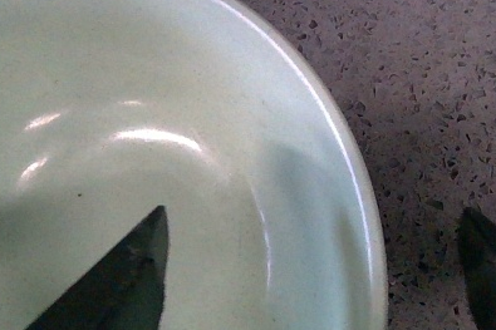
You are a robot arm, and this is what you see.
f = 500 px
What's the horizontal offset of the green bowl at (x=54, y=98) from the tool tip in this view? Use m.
0.064 to the left
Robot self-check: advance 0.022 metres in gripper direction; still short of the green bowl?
yes
